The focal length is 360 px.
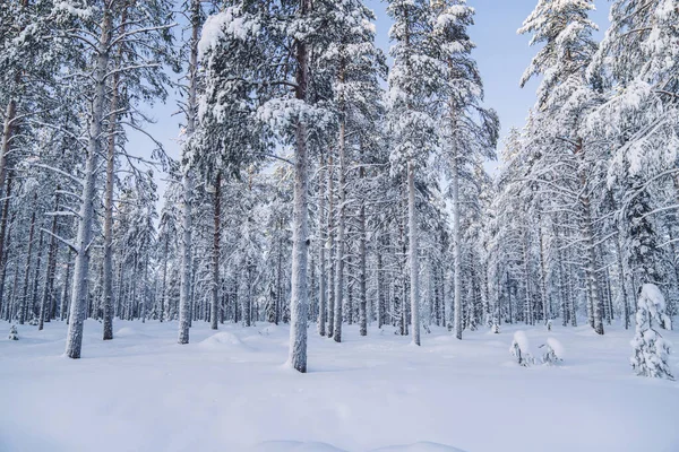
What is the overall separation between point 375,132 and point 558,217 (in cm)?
1525

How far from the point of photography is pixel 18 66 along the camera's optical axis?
33.0ft

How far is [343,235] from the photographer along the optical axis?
52.3 ft

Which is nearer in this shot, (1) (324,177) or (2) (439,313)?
(1) (324,177)

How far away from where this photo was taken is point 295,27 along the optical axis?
7.76 m

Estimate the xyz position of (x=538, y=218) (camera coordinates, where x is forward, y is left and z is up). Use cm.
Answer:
(1784, -991, 37)

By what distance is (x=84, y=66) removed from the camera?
10945 mm

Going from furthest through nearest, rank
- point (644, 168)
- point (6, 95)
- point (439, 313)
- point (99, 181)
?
point (439, 313) → point (99, 181) → point (6, 95) → point (644, 168)

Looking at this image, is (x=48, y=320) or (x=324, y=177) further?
(x=48, y=320)

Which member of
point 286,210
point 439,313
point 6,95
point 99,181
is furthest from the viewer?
point 439,313

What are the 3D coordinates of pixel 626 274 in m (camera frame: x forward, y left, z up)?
(15.01, -12.04, -2.02)

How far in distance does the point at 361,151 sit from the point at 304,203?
10.4 metres

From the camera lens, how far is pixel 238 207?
22812mm

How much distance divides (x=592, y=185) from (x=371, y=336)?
38.9 feet

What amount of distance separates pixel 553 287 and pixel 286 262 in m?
33.9

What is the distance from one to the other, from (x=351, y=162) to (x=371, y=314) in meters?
39.4

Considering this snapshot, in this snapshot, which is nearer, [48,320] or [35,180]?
[35,180]

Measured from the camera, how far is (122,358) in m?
8.82

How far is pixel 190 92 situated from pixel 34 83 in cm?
506

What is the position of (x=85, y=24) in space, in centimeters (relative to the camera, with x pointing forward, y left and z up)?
(929, 660, 525)

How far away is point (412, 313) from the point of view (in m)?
14.0

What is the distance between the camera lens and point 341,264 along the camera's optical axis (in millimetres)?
15609

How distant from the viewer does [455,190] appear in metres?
16.6
